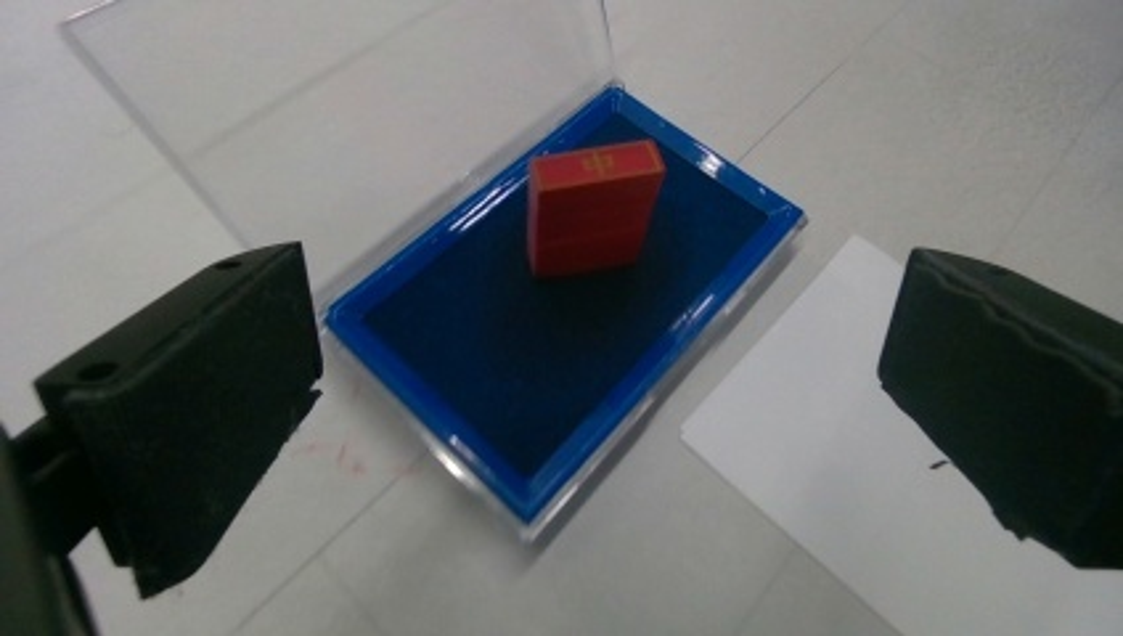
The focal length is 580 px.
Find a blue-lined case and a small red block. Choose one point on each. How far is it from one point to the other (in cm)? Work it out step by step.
Blue-lined case: at (464, 359), depth ≈ 16.1 cm
Small red block: at (597, 202), depth ≈ 15.3 cm
Difference in the image plane ≈ 5.6 cm
Depth difference = 16.1 - 15.3 = 0.8 cm
Distance = √(difference in the image plane² + depth difference²) = √(5.6² + 0.8²) = 5.7 cm
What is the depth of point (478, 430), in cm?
15.2
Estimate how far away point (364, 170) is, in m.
0.207
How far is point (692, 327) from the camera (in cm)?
16.9
